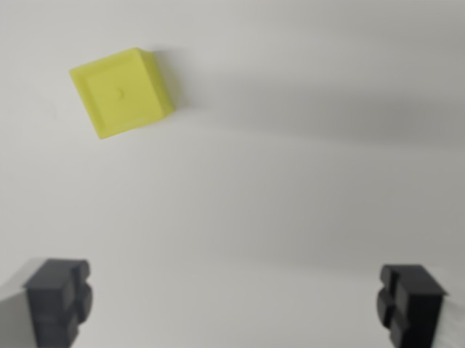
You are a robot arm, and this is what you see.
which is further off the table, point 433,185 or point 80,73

point 80,73

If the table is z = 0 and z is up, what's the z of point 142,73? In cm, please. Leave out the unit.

5.1

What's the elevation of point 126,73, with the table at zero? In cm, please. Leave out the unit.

5.0

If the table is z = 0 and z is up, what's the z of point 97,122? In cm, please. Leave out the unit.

5.1

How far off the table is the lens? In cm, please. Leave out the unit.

33.8

